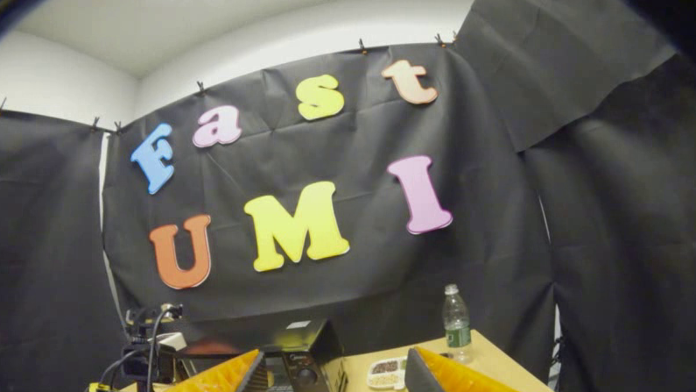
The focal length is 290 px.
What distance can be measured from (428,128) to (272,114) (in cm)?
63.9

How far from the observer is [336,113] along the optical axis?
3.638ft

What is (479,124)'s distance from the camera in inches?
39.76

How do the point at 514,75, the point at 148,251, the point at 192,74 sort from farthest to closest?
the point at 192,74
the point at 148,251
the point at 514,75

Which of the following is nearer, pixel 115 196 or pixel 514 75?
pixel 514 75

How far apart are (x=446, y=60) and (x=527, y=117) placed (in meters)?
0.536

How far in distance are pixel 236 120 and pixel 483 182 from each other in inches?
41.03

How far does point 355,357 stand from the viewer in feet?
2.181

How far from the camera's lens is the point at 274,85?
1.164 metres

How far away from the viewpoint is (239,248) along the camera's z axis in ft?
3.169

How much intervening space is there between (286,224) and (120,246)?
0.844 m

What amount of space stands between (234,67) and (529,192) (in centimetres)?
168.0

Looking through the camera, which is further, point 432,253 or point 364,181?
point 364,181

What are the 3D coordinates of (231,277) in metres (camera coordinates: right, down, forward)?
(-0.432, 0.330, 0.927)

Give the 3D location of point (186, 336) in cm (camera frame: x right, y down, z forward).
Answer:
(-65.7, 61.0, 84.5)

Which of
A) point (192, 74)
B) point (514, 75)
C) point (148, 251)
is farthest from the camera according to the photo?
point (192, 74)

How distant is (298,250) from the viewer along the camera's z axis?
0.949 m

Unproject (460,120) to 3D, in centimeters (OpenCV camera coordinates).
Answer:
(44.7, -36.1, 102.8)

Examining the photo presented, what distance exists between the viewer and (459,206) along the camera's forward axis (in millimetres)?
937

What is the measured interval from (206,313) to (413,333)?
0.780m

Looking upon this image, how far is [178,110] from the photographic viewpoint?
3.777 feet

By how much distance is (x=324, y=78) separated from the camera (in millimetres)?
1165

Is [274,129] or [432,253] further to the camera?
[274,129]
